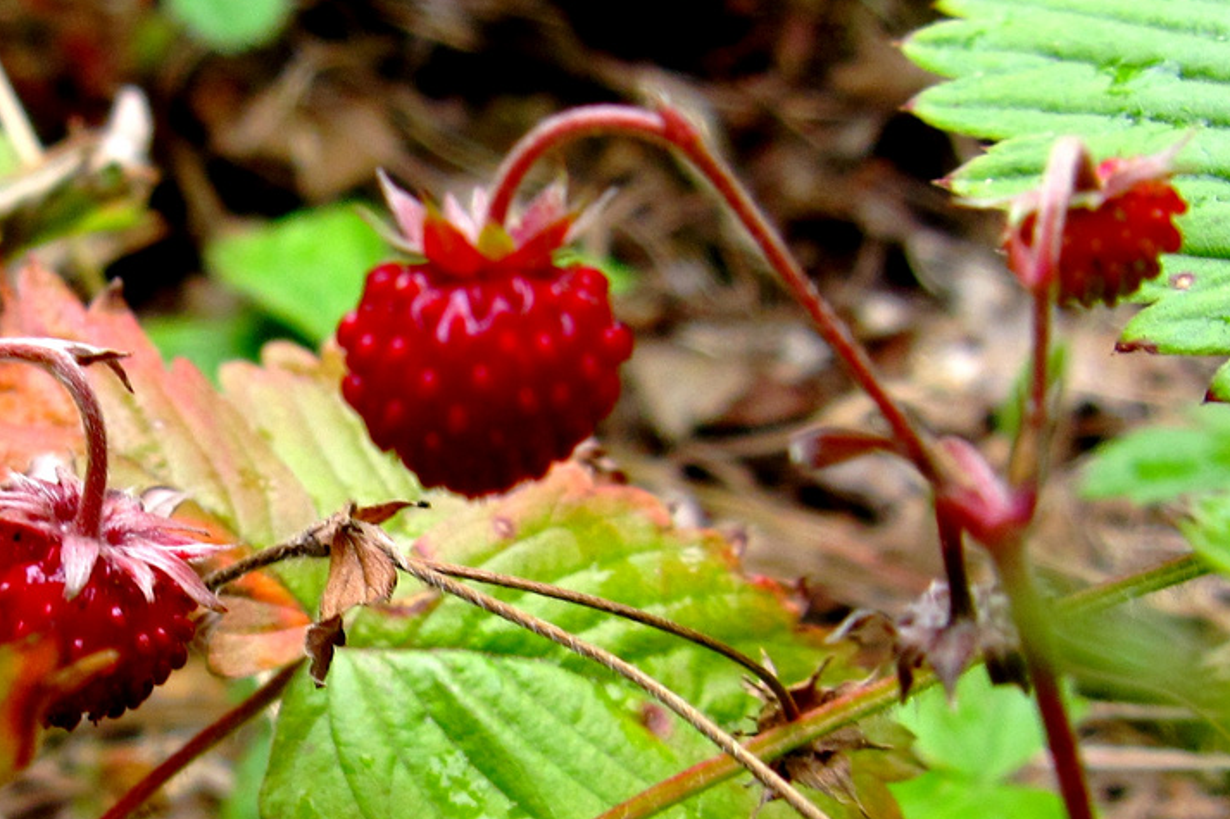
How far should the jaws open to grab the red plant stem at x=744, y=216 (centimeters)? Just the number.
0.1
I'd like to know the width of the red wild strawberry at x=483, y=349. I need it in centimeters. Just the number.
1.1
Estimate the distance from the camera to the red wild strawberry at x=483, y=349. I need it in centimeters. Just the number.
8.6
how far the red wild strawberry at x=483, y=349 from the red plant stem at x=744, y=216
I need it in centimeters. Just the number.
1.2
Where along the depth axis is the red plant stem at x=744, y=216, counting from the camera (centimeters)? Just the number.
8.3
